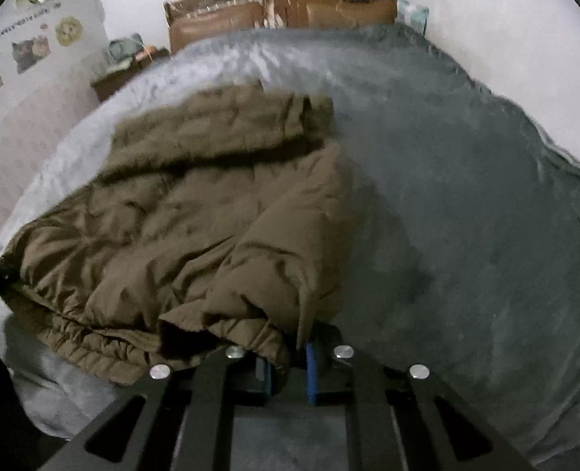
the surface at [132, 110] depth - 69 centimeters.
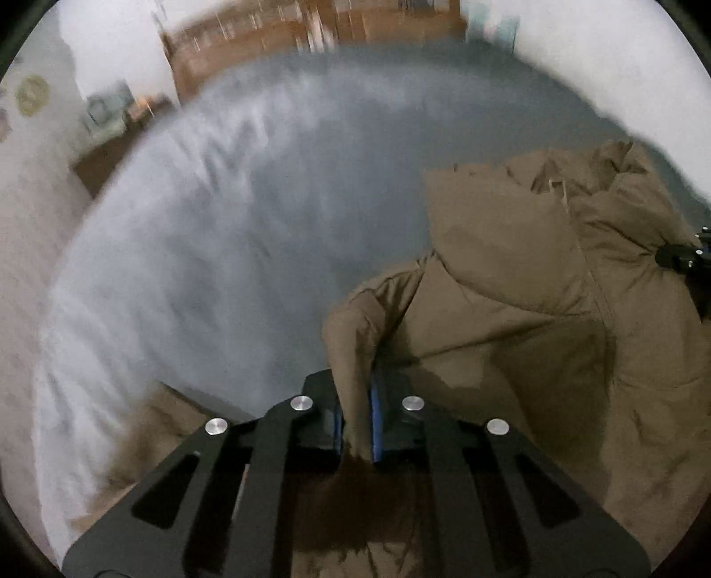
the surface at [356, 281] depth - 31 centimeters.
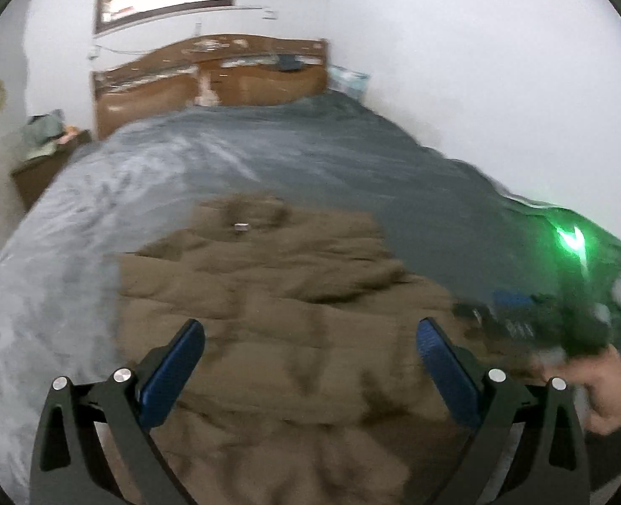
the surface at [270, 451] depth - 23 centimeters.
